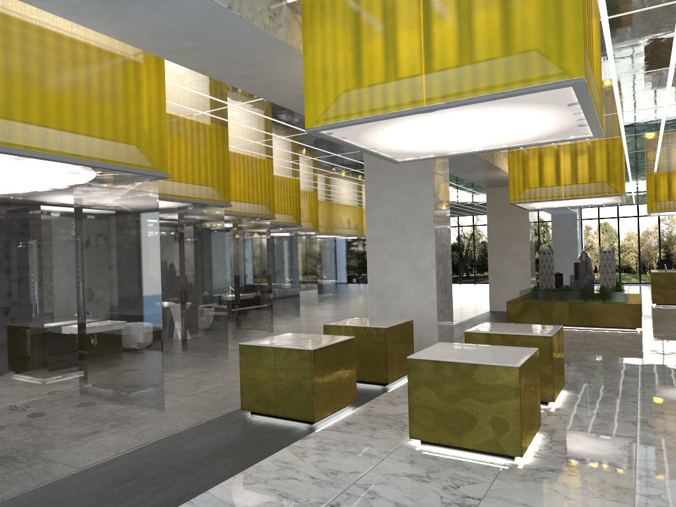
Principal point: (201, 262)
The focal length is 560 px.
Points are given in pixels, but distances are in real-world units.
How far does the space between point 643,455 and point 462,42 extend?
17.4 ft

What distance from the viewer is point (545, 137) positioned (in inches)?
327

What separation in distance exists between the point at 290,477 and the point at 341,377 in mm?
2862

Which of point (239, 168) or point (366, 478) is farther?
point (239, 168)

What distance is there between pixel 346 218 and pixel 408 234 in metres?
22.8

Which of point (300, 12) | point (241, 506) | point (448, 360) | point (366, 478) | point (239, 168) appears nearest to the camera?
point (241, 506)

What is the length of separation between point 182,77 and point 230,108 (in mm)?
2423

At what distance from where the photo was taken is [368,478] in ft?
20.4

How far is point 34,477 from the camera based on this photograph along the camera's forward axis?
6.52m

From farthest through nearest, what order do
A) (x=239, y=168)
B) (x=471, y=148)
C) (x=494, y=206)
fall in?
(x=494, y=206) > (x=239, y=168) > (x=471, y=148)

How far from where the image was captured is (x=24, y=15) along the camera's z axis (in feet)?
23.7

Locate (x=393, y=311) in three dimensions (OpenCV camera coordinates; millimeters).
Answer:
(4582, 1191, 13458)

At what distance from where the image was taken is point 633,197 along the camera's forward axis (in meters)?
36.4

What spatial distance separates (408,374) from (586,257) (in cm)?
1850

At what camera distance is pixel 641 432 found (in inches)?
298

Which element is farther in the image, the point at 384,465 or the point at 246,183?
the point at 246,183

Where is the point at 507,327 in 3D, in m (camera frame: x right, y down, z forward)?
(5.37, 1.15, 9.90)

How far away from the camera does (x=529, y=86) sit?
19.2ft

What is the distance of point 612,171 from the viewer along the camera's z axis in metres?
17.2

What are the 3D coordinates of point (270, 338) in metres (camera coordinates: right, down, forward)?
(1.13, 1.27, 9.27)

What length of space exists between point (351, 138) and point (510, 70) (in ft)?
7.84

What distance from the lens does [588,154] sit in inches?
690

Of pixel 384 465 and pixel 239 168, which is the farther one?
pixel 239 168
